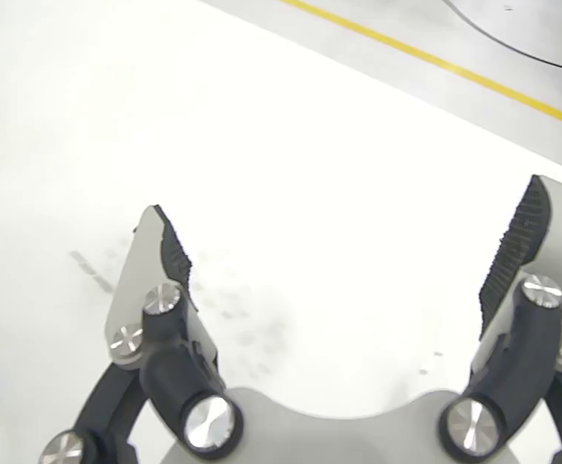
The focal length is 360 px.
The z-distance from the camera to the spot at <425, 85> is 1.506 metres.
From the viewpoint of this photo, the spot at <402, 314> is 0.250 metres away.
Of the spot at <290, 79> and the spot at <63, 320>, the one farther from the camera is the spot at <290, 79>.
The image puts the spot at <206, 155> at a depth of 0.323 metres.
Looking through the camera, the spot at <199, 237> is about 0.279 metres away.
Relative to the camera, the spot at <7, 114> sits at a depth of 0.343 metres.
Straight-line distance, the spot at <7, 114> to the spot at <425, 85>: 1.588 metres.
